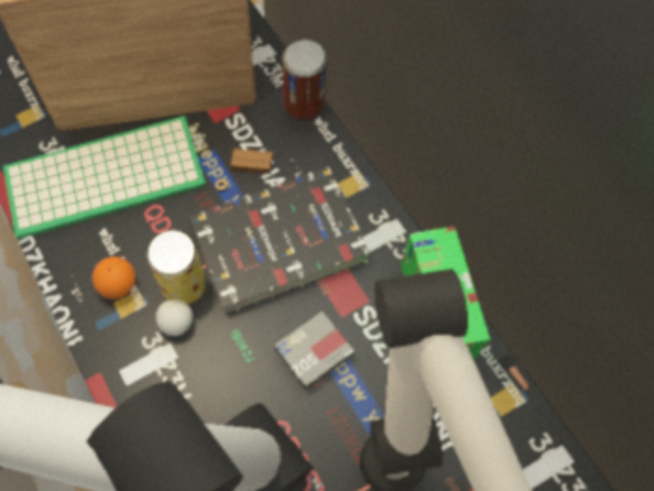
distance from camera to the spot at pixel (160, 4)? From where the picture was taken, the spot at pixel (160, 4) is about 1018 millimetres away.
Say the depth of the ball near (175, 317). The depth at the ball near (175, 317) is 1057 millimetres.
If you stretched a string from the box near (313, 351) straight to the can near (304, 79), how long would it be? A straight line from the box near (313, 351) to the can near (304, 79) would be 399 millimetres long.
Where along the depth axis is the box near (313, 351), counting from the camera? Measured from the camera, the box near (313, 351) is 1070 millimetres away.
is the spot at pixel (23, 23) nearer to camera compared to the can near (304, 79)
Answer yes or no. Yes
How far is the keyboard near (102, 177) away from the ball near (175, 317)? The segment joining the keyboard near (102, 177) and the ball near (175, 317) has a length of 278 millimetres.
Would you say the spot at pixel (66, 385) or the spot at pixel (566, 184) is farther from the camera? Of the spot at pixel (66, 385) and the spot at pixel (566, 184), the more distant from the viewpoint is the spot at pixel (66, 385).
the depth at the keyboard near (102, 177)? Along the camera's viewing axis, the keyboard near (102, 177) is 1179 millimetres out.
